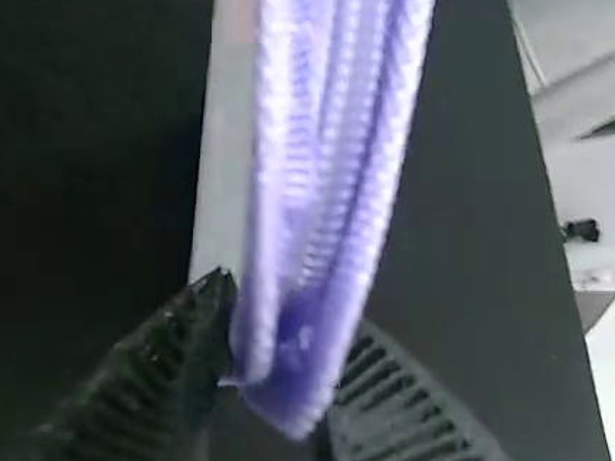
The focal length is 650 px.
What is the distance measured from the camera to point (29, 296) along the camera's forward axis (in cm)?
22.3

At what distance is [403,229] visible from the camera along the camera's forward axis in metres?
0.353

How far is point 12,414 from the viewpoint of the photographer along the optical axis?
217 mm

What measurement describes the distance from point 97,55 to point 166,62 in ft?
0.096

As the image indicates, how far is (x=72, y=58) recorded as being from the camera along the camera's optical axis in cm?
24.0

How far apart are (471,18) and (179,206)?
9.77 inches

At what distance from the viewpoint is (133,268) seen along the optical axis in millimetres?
249

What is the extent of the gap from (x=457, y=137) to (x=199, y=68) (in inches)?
7.08

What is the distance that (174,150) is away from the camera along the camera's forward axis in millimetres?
264

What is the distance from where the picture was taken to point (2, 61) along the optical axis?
0.223 m

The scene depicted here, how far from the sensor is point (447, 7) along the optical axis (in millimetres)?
393

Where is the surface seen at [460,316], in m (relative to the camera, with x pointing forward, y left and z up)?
(0.381, -0.089, -0.050)

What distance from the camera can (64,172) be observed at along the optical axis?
9.23 inches

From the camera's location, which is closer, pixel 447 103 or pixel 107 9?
pixel 107 9

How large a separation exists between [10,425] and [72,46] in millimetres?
134

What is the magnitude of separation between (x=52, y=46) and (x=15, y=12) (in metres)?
0.016

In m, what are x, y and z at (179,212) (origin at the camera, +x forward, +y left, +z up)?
(0.263, 0.052, 0.007)

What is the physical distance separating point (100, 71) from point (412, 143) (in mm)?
179

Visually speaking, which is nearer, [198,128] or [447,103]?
[198,128]

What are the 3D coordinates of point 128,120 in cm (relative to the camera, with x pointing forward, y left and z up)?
(25.3, 6.9, 4.3)

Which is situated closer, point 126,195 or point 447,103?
point 126,195
